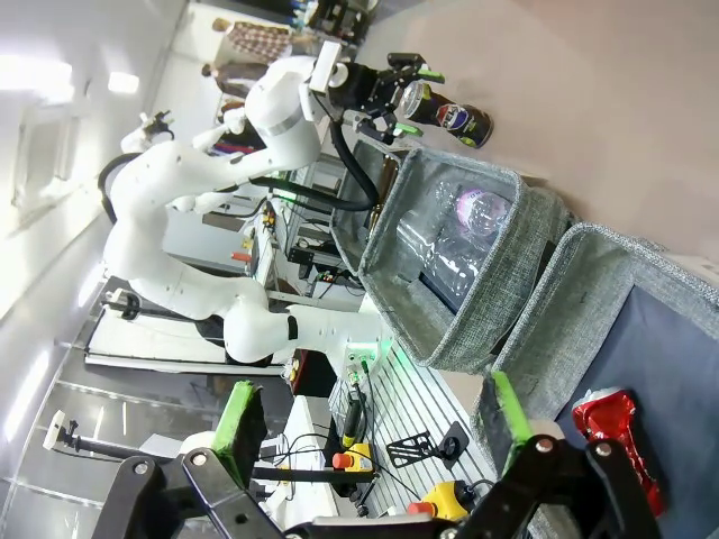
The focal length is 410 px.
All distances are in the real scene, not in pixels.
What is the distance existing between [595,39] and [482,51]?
0.849 feet

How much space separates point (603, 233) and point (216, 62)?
194.63 inches

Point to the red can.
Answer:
(613, 434)

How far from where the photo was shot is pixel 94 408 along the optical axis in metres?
3.21

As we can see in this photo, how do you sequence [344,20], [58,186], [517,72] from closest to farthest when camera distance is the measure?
[517,72], [58,186], [344,20]

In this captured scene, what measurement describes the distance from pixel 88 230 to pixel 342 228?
12.785 ft

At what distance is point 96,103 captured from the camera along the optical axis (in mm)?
2980

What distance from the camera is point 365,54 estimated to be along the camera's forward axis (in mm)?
3881

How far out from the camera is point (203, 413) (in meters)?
3.68

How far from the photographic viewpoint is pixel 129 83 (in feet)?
11.58

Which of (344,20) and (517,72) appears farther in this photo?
(344,20)

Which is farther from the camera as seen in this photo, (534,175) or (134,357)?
(134,357)

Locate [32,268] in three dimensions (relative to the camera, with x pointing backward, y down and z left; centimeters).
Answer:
(-255.4, -6.9, 266.7)

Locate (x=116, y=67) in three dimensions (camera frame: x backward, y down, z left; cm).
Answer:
(-309.9, -203.9, 237.5)

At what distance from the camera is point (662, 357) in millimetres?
267

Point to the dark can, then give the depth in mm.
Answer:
(452, 113), 543 mm

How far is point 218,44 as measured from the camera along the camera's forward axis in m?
4.28

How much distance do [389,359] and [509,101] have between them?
0.67 metres

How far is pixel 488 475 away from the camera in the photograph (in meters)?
0.60
